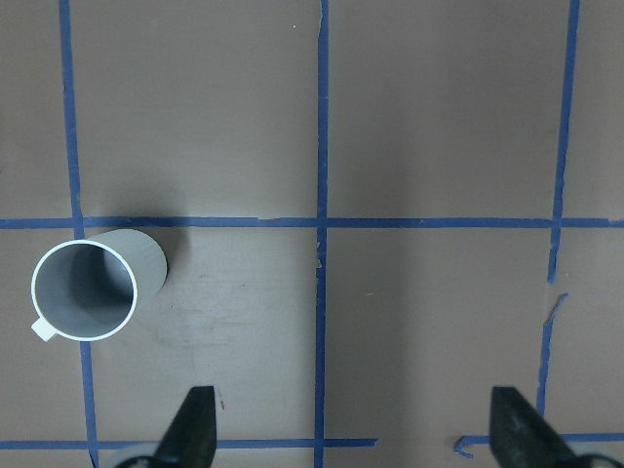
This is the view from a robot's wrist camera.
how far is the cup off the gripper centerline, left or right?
The lateral shift required before the jaws line up with the cup is 23.0 centimeters to the left.

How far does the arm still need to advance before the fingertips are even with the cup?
Along the gripper's pointing direction, the cup lies ahead of the fingertips by 28.0 centimeters.

